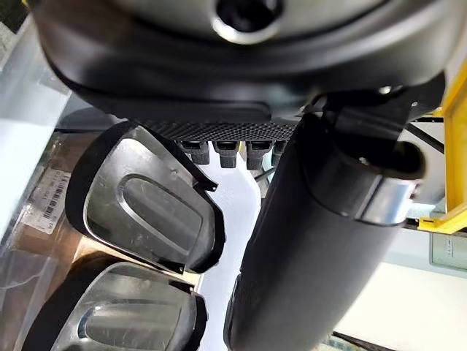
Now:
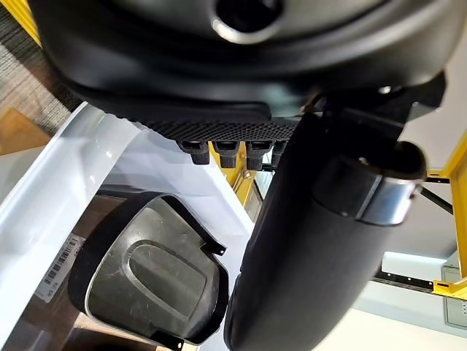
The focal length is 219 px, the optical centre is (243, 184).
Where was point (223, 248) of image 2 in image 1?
[215, 185]
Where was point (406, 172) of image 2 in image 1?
on the gripper
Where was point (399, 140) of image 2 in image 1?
on the gripper
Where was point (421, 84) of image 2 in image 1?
on the gripper
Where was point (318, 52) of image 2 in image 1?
on the gripper
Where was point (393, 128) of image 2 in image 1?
on the gripper
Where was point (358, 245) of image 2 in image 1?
on the gripper
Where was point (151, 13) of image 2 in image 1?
on the gripper
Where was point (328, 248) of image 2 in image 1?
on the gripper
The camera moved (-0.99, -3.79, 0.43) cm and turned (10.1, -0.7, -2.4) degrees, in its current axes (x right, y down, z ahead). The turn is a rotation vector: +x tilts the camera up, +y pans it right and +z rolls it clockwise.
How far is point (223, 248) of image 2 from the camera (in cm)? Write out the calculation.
Match in image 1: (215, 185)
Lens distortion: small
Without the rotation = (215, 185) rotated by (-10.1, 0.7, 2.4) degrees = (216, 223)
Parallax in y = 223 - 248 = -25 px
Pixels from centre = 223 - 184 = 39 px
Depth = (focal length · move down - pixels from centre · move ahead) / parallax = (219 · (-3.79) - 39 · 0.43) / (-25) = (-830.01 - 16.77) / (-25) = -846.78 / (-25) = 33.9 cm
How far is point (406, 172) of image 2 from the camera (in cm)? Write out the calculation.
Match in image 1: it moves with the camera, so can't triangulate
Depth ≈ 5.2 cm
